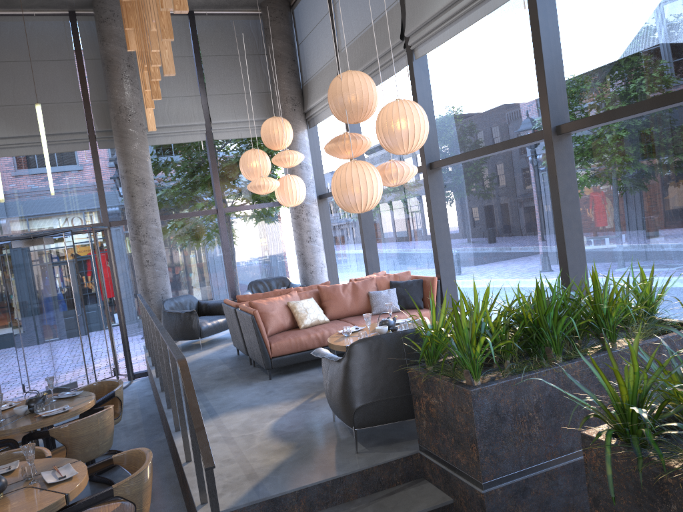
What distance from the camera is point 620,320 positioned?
11.8 feet

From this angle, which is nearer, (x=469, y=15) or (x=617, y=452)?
(x=617, y=452)

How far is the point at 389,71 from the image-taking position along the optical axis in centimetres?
725

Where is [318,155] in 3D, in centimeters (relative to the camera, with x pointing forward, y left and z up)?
(1036, 40, 176)

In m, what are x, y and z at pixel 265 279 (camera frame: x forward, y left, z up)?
(10.17, 1.30, -0.40)

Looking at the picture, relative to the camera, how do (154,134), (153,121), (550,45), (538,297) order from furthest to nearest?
(154,134) → (153,121) → (550,45) → (538,297)

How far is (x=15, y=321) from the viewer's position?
8707mm

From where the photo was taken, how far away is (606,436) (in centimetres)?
213

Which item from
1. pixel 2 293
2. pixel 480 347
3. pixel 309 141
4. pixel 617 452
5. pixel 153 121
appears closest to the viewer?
pixel 617 452

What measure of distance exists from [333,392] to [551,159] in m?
2.61

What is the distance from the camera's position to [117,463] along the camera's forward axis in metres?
3.92

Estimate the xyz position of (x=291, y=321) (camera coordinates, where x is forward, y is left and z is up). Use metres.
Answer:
(6.55, 0.56, -0.73)

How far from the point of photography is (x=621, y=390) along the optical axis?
2217 mm

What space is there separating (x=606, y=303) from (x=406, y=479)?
1666 millimetres

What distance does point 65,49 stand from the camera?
9191 mm

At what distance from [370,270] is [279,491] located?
5.47 m

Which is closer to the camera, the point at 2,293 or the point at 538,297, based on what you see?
the point at 538,297

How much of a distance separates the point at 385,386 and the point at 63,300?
6.62 meters

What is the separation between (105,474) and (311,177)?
5.91m

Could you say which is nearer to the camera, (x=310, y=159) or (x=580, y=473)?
(x=580, y=473)

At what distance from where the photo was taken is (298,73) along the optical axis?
1007 centimetres

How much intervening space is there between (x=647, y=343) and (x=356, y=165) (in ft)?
8.88

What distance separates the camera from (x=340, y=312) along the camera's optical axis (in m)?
6.85
